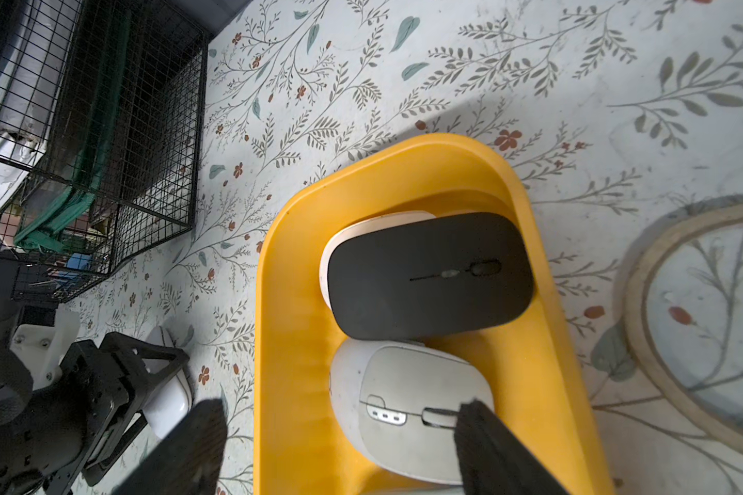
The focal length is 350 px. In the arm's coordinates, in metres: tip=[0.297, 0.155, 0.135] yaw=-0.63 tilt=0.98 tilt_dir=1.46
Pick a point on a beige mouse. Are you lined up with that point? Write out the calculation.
Beige mouse: at (410, 411)
Where the gripper would land if lowered straight down: (482, 387)
Error right in the picture ≈ -0.026 m
Error up in the picture ≈ -0.009 m
Picture right, in the arm's axes = (cos(yaw), sin(yaw)) = (cos(-0.63), sin(-0.63)) = (0.808, -0.589)
Picture up, in the arm's axes = (-sin(yaw), cos(yaw)) = (0.589, 0.808)
Move = error right × picture right + error up × picture up = -0.026 × (0.808, -0.589) + (-0.009) × (0.589, 0.808) = (-0.026, 0.008) m
New position = tip + move = (0.297, 0.155) + (-0.026, 0.008) = (0.271, 0.163) m
Distance to move = √((-0.026)² + 0.008²) = 0.027 m
Lined up (within 0.02 m)? 0.027 ≥ 0.02, so no
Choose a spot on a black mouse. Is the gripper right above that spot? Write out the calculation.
Black mouse: at (426, 276)
Where the gripper would land if lowered straight down: (482, 387)
Error right in the picture ≈ -0.011 m
Error up in the picture ≈ 0.052 m
Picture right, in the arm's axes = (cos(yaw), sin(yaw)) = (cos(-0.63), sin(-0.63)) = (0.808, -0.589)
Picture up, in the arm's axes = (-sin(yaw), cos(yaw)) = (0.589, 0.808)
Move = error right × picture right + error up × picture up = -0.011 × (0.808, -0.589) + 0.052 × (0.589, 0.808) = (0.022, 0.048) m
New position = tip + move = (0.297, 0.155) + (0.022, 0.048) = (0.319, 0.203) m
Distance to move = √(0.022² + 0.048²) = 0.053 m
Lined up (within 0.02 m)? 0.053 ≥ 0.02, so no
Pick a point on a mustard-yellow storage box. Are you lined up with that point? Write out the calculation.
Mustard-yellow storage box: at (291, 346)
Where the gripper would land if lowered straight down: (482, 387)
Error right in the picture ≈ -0.109 m
Error up in the picture ≈ 0.020 m
Picture right, in the arm's axes = (cos(yaw), sin(yaw)) = (cos(-0.63), sin(-0.63)) = (0.808, -0.589)
Picture up, in the arm's axes = (-sin(yaw), cos(yaw)) = (0.589, 0.808)
Move = error right × picture right + error up × picture up = -0.109 × (0.808, -0.589) + 0.020 × (0.589, 0.808) = (-0.076, 0.080) m
New position = tip + move = (0.297, 0.155) + (-0.076, 0.080) = (0.221, 0.235) m
Distance to move = √((-0.076)² + 0.080²) = 0.110 m
Lined up (within 0.02 m)? 0.110 ≥ 0.02, so no
